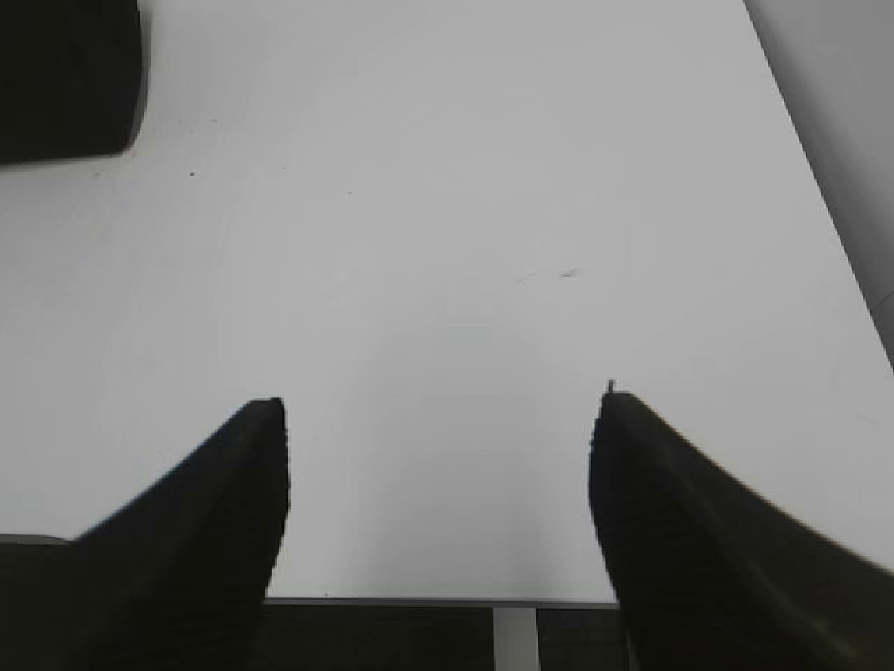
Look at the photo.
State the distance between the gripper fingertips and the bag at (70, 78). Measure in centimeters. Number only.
35.8
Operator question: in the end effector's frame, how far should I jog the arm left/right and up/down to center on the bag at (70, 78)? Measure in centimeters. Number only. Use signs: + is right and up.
[-19.6, 3.2]
